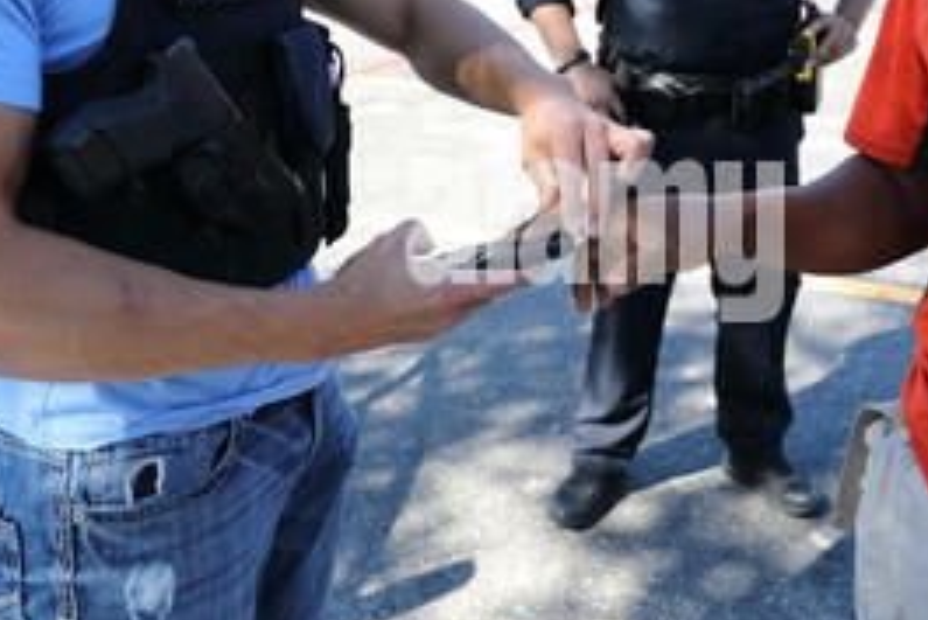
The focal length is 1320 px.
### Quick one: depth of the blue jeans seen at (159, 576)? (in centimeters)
128.9 cm

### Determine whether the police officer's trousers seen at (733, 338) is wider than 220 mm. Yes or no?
yes

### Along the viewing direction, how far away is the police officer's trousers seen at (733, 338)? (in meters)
2.671 m

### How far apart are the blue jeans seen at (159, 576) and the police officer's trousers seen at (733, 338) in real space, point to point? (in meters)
1.560 m

